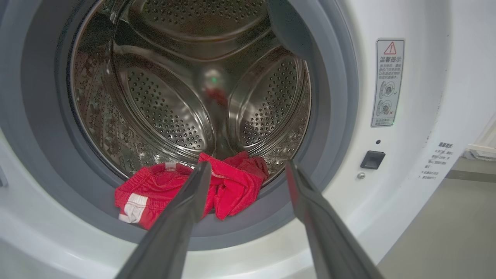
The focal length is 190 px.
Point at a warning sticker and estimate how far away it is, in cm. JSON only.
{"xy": [390, 47], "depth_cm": 15.0}
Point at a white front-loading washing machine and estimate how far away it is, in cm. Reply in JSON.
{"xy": [403, 107], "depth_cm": 17.5}
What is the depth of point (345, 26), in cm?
13.9
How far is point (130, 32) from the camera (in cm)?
41.9
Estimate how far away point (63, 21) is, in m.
0.146
